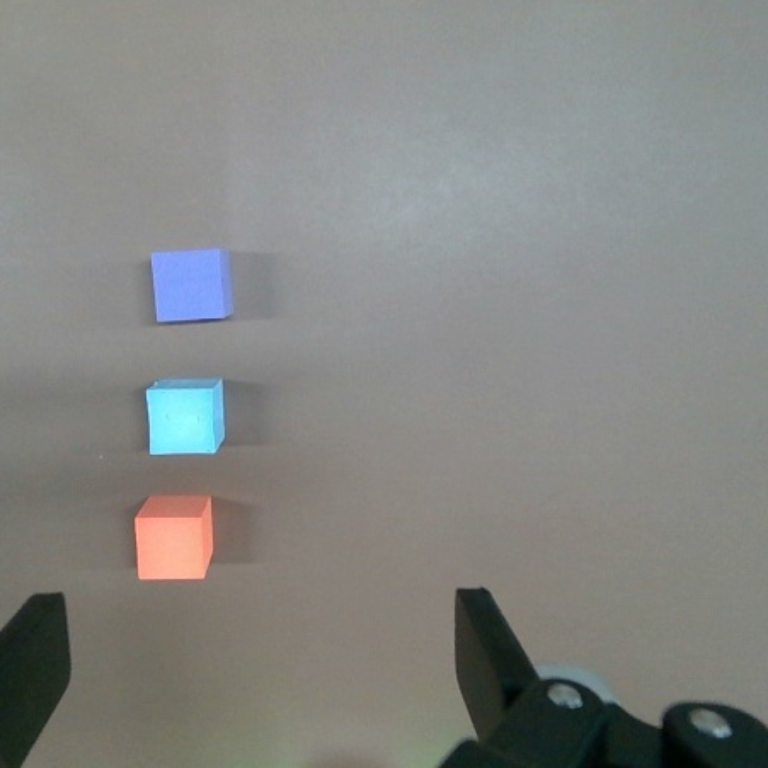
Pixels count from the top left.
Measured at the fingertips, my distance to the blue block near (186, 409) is 43.1cm.
